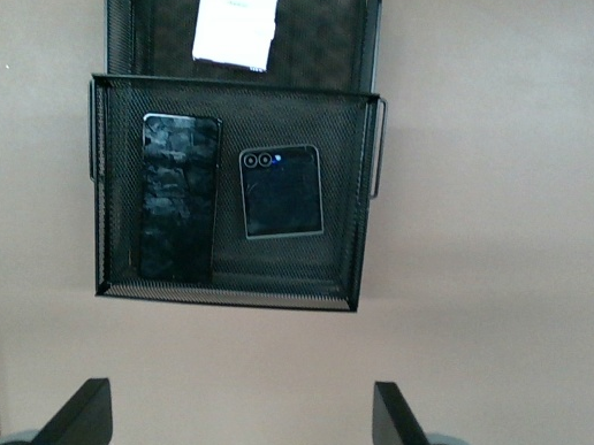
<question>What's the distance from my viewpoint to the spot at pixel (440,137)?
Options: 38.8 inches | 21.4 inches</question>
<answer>21.4 inches</answer>
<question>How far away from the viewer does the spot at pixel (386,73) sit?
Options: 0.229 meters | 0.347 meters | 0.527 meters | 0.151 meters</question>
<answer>0.527 meters</answer>
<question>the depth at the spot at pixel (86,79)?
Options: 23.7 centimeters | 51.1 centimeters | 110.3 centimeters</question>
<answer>51.1 centimeters</answer>
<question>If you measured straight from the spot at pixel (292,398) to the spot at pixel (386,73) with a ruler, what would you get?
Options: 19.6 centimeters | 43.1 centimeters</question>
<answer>43.1 centimeters</answer>
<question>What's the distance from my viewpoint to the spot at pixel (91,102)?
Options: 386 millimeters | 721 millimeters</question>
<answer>386 millimeters</answer>
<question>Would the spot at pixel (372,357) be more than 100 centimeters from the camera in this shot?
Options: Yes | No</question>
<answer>No</answer>
